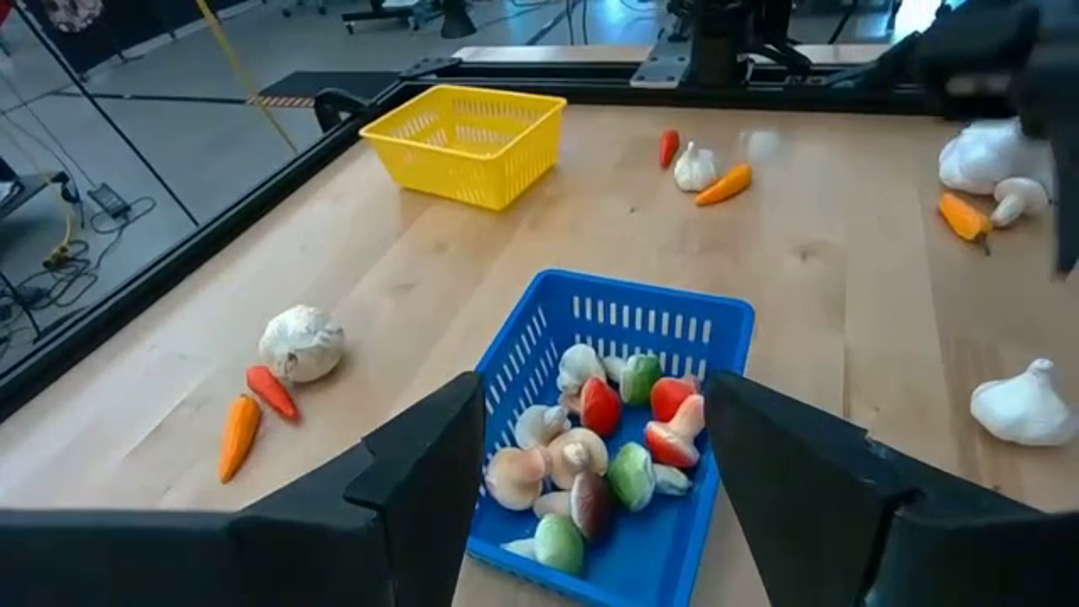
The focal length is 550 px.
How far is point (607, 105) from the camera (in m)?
0.588
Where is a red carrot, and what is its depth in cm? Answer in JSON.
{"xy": [263, 385], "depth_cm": 32.6}
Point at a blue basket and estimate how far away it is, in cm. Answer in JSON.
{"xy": [616, 314], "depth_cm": 29.1}
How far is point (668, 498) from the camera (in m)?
0.250
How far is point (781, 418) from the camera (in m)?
0.081
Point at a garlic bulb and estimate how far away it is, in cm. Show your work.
Position in the image: (300, 344)
Edge pixels: (273, 373), (329, 317)
Size in the image = √((329 − 273)² + (373 − 317)²) = 79 px
Physical size ≈ 4.6 cm
Depth = focal length × physical size ÷ size in the image = 550 × 4.6 ÷ 79 = 32.0 cm
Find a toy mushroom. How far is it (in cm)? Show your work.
Position in the image: (518, 466)
Edge pixels: (505, 506), (524, 450)
Size in the image = √((524 − 505)² + (506 − 450)²) = 59 px
Physical size ≈ 2.6 cm
Depth = focal length × physical size ÷ size in the image = 550 × 2.6 ÷ 59 = 24.2 cm
